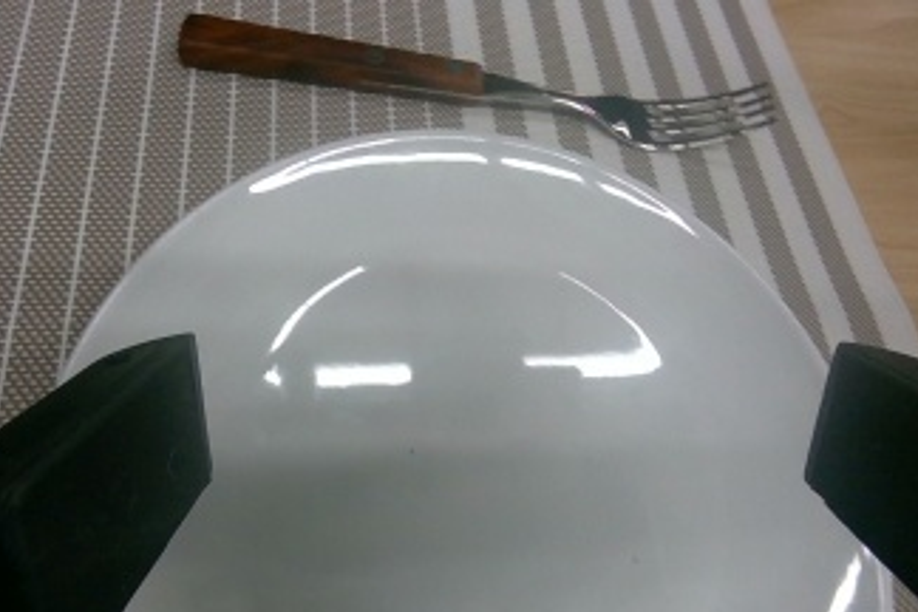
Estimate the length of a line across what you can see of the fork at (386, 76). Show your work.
Actual size: about 21.6 cm
Edge pixels: (180, 52), (768, 123)
Size in pixels = sqrt((768 - 180)^2 + (123 - 52)^2) = 592 px
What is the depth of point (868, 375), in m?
0.079
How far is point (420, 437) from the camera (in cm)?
15.7
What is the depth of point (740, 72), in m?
0.250
